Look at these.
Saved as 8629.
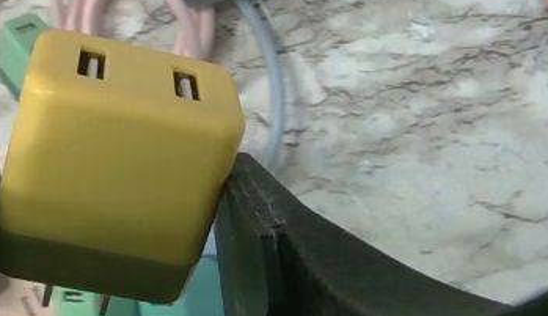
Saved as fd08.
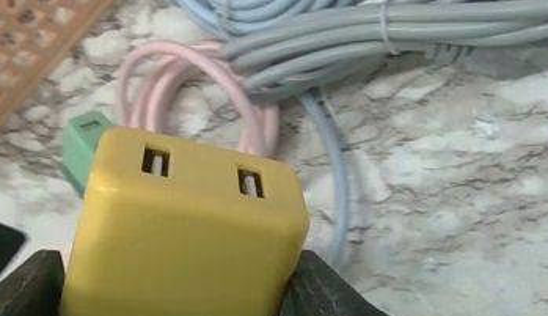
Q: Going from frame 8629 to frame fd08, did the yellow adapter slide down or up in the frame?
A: down
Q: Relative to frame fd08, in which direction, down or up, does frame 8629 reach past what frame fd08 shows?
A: down
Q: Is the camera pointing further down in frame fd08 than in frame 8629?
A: no
